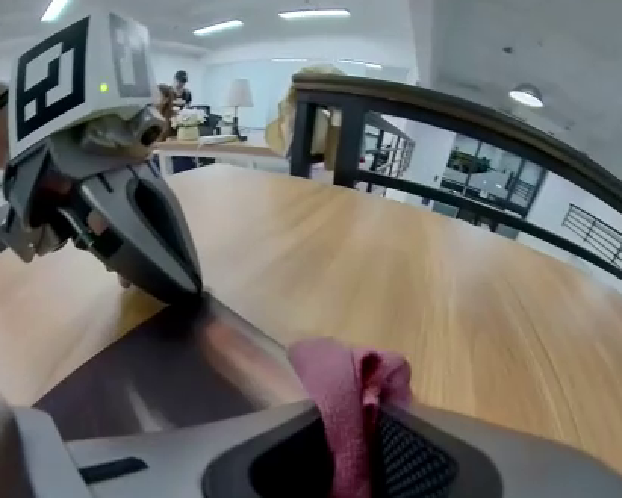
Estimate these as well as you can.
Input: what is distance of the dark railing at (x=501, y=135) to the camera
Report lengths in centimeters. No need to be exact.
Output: 41 cm
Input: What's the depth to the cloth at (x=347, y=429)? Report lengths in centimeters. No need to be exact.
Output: 8 cm
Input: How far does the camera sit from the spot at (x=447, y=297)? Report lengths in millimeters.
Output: 192 mm
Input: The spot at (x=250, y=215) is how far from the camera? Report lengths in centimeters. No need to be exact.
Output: 33 cm
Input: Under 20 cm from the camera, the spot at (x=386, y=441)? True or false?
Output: true
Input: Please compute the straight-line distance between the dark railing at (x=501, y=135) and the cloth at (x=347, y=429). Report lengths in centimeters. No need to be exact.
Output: 64 cm
